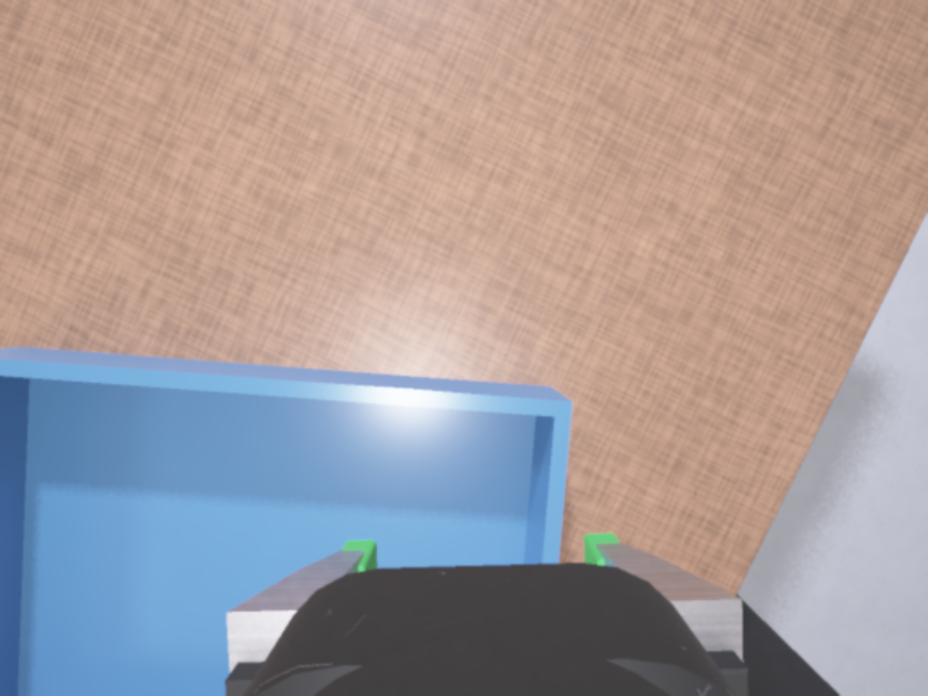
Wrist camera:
Taken left-right from the claw, the bin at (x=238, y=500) is located 5.2 inches to the left.
The straight-line distance between the gripper tips and the spot at (x=253, y=515) is 8.0 inches.
In the tool frame, the spot at (x=822, y=19) is offset from the fingertips by 7.4 inches to the right, 9.0 inches up and 6.4 inches forward.
The side-to-side move that centers the gripper on the spot at (x=363, y=209) is 2.5 inches to the left.
The estimated depth of the bin from the camera is 11.8 inches.
